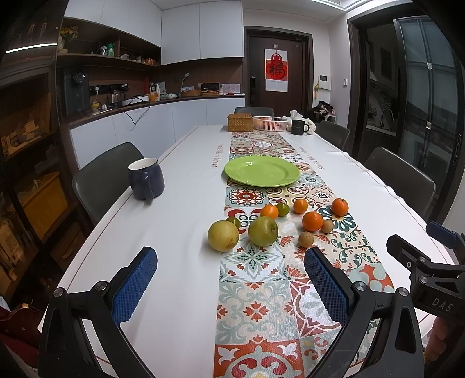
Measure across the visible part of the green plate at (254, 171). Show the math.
Real size ≈ 21.4 cm
Opposite edges: (224, 169), (299, 173)
Size in pixels = √((299 − 224)² + (173 − 169)²) = 75 px
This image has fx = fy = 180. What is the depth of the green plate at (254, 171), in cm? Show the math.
Distance = focal length × real size / size in pixels = 180 × 21.4 / 75 = 51.4 cm
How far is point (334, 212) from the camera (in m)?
0.34
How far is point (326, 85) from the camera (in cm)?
185.1
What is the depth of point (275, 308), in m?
0.19
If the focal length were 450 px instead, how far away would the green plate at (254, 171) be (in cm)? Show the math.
Distance = focal length × real size / size in pixels = 450 × 21.4 / 75 = 128.4 cm
